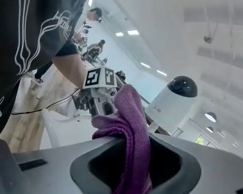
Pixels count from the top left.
Please tell me the depth of pixel x=203, y=85 as seen from the camera. Round it.
14 feet
Is pixel x=204, y=65 farther from the camera than pixel x=178, y=20?
yes
Give me the range from the camera to pixel x=209, y=115. Round it.
10 feet
Tell me how far into the scene pixel x=156, y=49 sits, measured from the camera. Round it.
8 feet
Does pixel x=225, y=50 lie farther from the camera than pixel x=210, y=72?
no
How far apart are pixel x=178, y=20 and pixel x=203, y=85 in real space, point to point? Round it.
13 feet
